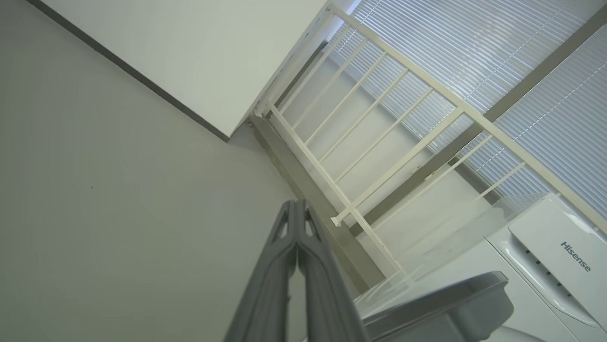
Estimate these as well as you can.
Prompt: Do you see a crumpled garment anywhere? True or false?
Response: False

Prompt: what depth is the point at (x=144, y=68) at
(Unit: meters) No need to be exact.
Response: 1.17 metres

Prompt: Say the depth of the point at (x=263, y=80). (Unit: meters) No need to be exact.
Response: 1.14 metres

